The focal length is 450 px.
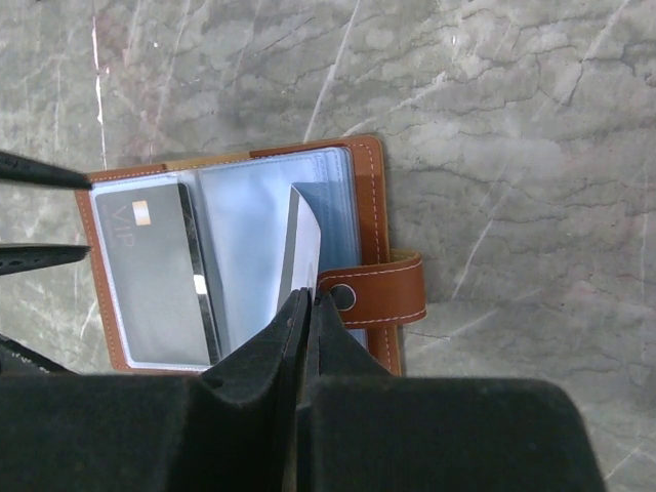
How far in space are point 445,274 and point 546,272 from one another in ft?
0.108

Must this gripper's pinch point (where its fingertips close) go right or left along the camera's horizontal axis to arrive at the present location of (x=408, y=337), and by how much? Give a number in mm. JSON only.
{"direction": "right", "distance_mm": 36}

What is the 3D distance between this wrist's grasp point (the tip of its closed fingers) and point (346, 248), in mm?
26

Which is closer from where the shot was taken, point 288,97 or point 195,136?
point 288,97

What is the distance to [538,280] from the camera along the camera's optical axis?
5.65 inches

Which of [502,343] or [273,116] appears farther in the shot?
[273,116]

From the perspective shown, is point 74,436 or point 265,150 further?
point 265,150

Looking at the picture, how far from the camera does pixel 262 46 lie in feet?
0.569

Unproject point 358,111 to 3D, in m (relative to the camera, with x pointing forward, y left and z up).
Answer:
(0.160, -0.011, 0.049)

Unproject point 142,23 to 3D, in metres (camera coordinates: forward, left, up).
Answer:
(0.201, 0.084, 0.102)

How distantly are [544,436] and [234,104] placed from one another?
181 mm

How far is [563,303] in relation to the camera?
142mm

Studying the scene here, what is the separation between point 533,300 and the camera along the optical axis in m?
0.146

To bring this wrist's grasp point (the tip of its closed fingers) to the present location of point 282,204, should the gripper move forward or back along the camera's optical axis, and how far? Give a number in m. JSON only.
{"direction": "forward", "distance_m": 0.027}

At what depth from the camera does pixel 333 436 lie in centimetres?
3.0

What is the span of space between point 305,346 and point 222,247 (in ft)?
0.349

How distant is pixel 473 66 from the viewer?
0.455ft

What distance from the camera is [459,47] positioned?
0.139m

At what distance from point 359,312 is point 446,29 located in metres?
0.096

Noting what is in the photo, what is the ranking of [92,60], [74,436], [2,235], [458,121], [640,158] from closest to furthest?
[74,436] → [640,158] → [458,121] → [92,60] → [2,235]

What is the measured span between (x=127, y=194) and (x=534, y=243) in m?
0.171

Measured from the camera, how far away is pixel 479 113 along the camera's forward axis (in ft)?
0.462

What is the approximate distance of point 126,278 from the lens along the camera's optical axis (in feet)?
0.712

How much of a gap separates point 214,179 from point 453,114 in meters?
0.099

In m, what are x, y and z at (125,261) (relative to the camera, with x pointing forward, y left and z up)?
(0.214, 0.098, -0.008)

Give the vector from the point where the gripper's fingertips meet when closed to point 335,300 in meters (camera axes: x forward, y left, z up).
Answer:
(0.002, -0.008, -0.001)

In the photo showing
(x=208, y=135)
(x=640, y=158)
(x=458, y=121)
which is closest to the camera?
(x=640, y=158)
